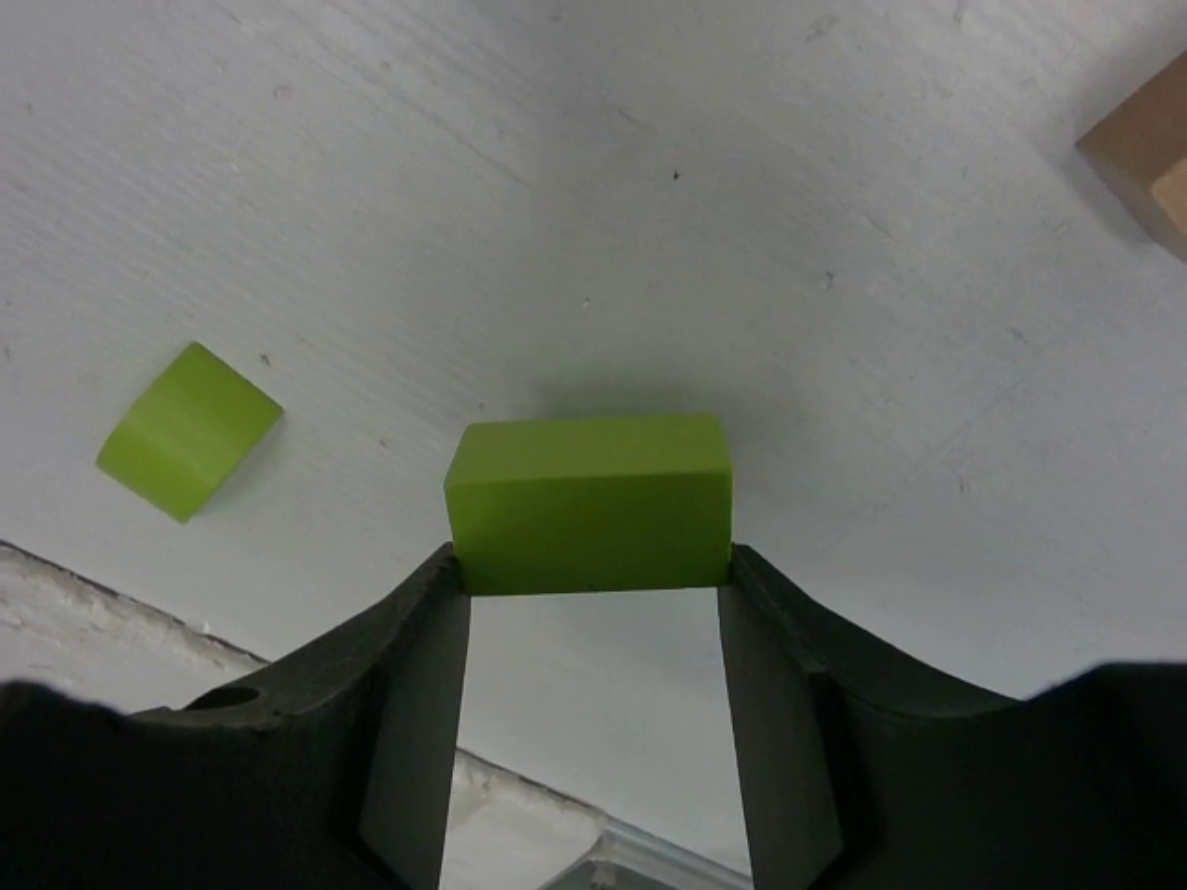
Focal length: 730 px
**Question:** Determine whether the green half-round at (188, 427) is narrower than 4.2 cm.
**Answer:** Yes

**Question:** Do you think the green half-round at (188, 427) or the lime green bar at (590, 503) is closer to the camera?
**Answer:** The lime green bar

